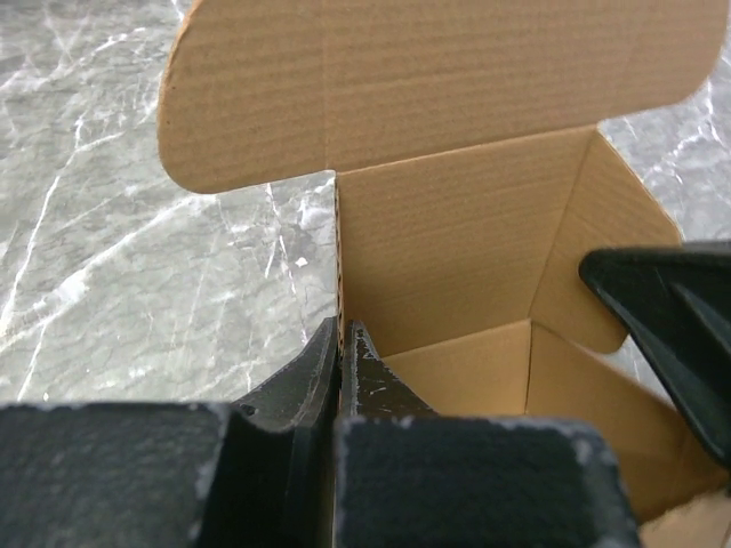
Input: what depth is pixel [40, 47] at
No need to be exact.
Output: Close to 31 centimeters.
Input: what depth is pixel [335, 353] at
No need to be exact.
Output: Close to 11 centimeters.
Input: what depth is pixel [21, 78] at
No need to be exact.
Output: Close to 29 centimeters.
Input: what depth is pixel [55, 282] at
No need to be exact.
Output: Close to 23 centimeters.
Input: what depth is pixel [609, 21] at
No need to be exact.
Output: Close to 12 centimeters.
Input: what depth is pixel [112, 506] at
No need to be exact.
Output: Close to 3 centimeters.
